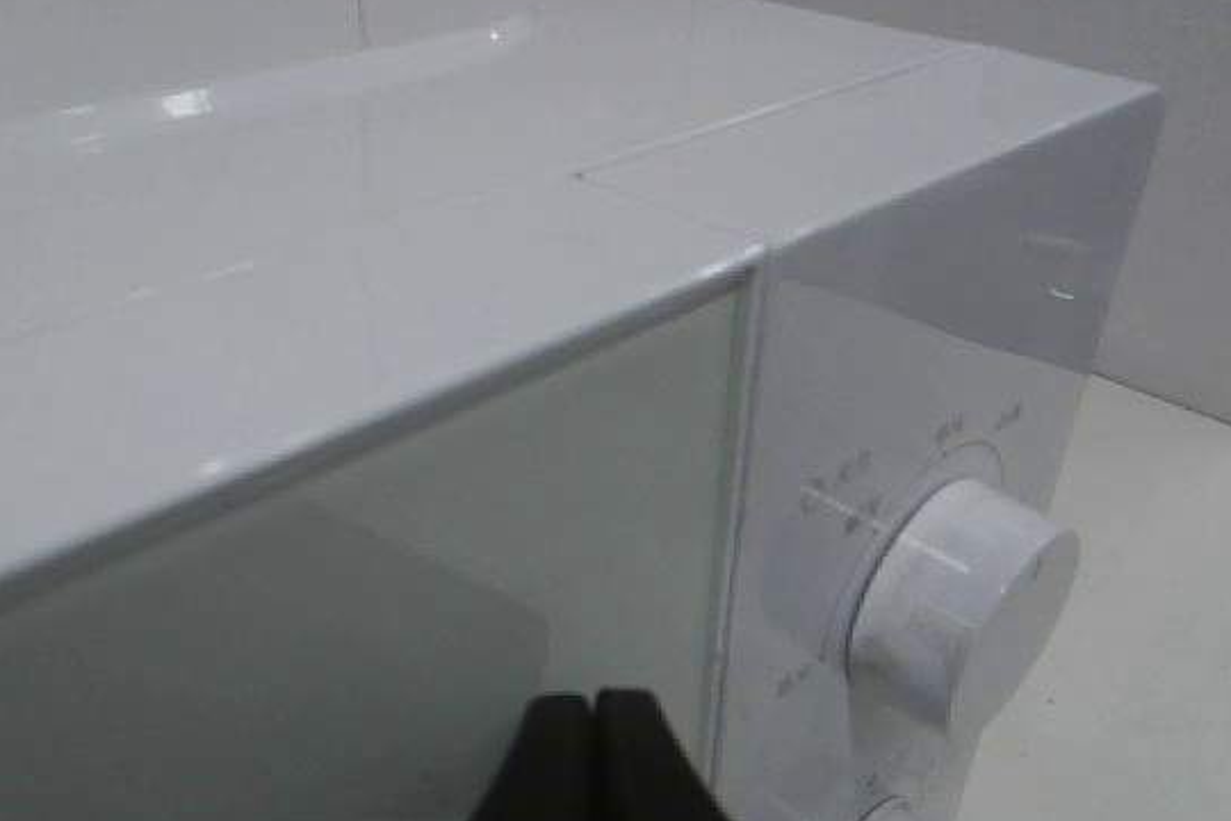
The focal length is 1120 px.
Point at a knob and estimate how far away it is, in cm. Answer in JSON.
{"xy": [963, 598], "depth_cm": 18.6}
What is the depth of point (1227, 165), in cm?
56.0
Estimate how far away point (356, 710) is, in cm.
10.5
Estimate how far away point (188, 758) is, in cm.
9.3
